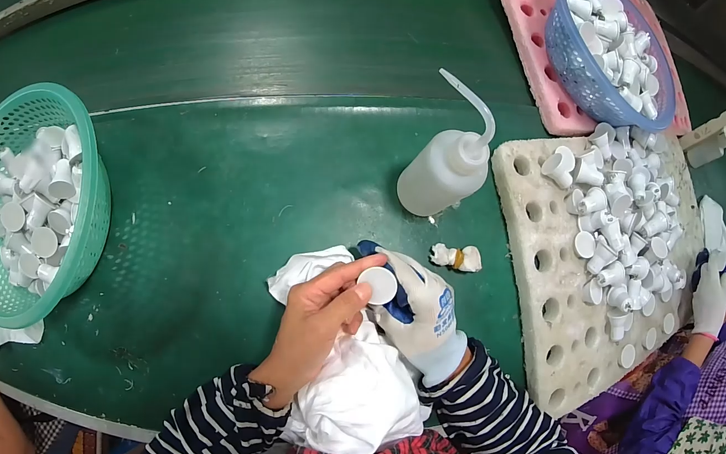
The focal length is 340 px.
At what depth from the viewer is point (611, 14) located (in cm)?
33.4

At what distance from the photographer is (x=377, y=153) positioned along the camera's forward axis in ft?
1.263

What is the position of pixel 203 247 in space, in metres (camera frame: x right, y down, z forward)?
(-0.168, 0.025, 0.334)

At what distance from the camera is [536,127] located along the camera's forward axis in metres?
0.430

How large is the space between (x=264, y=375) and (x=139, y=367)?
0.167 m

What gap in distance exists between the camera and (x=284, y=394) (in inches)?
10.59

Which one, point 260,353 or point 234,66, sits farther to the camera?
point 234,66

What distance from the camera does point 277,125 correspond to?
37.2 centimetres

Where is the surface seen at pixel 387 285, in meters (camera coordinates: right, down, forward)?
(0.021, 0.050, 0.292)

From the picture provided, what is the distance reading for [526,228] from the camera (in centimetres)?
36.6

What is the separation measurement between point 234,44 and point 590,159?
0.510m

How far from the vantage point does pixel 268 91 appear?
382 mm

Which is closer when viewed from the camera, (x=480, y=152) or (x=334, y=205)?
(x=480, y=152)

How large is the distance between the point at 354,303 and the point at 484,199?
22.0cm

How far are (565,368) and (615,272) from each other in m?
0.135

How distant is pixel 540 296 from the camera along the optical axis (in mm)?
355

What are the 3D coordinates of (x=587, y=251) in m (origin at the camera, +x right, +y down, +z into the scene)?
(0.285, 0.038, 0.362)

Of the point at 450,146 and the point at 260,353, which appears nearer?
the point at 450,146

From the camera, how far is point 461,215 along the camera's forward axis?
390 millimetres

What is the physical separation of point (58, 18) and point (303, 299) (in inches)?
27.44

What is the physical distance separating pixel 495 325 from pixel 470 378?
94mm
